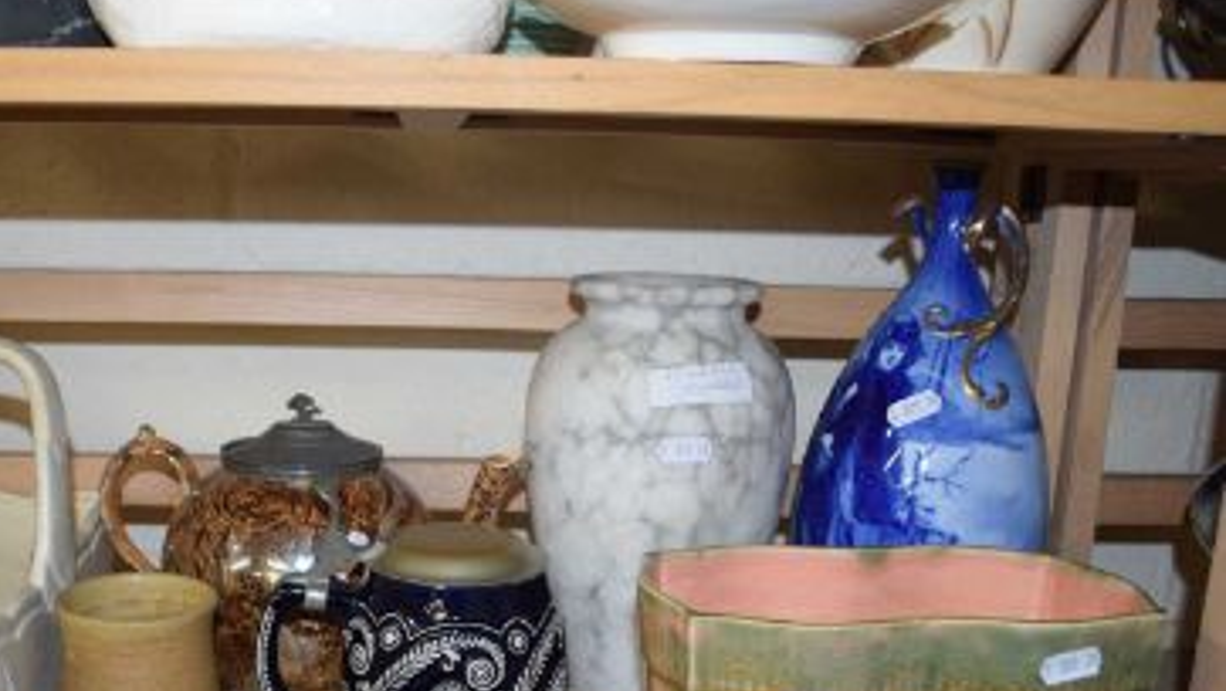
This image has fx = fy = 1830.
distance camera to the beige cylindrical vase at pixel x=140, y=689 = 901 mm.
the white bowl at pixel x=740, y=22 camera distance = 840 mm.
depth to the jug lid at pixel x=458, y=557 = 899 mm.
